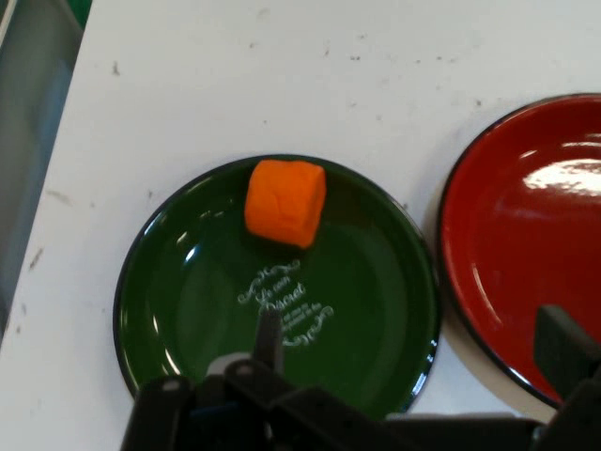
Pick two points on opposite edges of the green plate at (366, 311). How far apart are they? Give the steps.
True size ≈ 21.8 cm
Opposite edges: (122, 268), (437, 295)
Size in pixels = √((437 − 122)² + (295 − 268)²) = 316 px
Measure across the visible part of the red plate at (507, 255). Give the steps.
True size ≈ 19.8 cm
Opposite edges: (518, 109), (518, 383)
Size in pixels = 383 − 109 = 274 px
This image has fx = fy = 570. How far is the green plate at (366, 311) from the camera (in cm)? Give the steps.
Depth = focal length × true size / size in pixels = 570 × 21.8 / 316 = 39.3 cm
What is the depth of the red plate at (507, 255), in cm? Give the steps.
Depth = focal length × true size / size in pixels = 570 × 19.8 / 274 = 41.2 cm
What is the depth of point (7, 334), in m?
0.419
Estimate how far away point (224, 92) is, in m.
0.494
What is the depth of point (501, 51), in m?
0.492
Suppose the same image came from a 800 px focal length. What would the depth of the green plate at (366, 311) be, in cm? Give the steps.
Depth = focal length × true size / size in pixels = 800 × 21.8 / 316 = 55.2 cm
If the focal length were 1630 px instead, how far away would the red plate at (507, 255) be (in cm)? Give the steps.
Depth = focal length × true size / size in pixels = 1630 × 19.8 / 274 = 117.8 cm
